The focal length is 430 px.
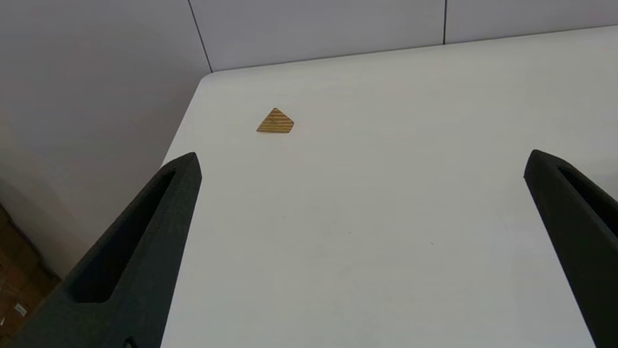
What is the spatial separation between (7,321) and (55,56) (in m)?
0.686

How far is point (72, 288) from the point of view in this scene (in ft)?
0.261

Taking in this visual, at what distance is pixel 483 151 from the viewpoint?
0.493 m

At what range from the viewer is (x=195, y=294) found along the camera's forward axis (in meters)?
0.400

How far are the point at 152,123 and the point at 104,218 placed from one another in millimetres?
311

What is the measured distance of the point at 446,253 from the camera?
39.0cm

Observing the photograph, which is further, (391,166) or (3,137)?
(3,137)

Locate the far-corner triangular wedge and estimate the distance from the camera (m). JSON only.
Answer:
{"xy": [276, 122], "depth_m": 0.602}

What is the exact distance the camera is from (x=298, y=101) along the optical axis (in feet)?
2.112

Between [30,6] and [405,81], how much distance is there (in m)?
0.598

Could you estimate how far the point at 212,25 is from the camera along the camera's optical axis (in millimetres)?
718

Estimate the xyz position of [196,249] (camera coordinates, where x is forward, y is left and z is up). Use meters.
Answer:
(0.444, 0.112, -0.077)

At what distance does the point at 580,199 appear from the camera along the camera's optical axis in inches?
3.75

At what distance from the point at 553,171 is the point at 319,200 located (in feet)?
1.204

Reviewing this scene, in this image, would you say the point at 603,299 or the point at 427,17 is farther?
the point at 427,17

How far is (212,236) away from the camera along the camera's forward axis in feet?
1.494

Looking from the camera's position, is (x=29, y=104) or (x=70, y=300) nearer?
(x=70, y=300)

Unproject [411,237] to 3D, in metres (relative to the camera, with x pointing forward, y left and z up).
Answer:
(0.411, -0.100, -0.061)
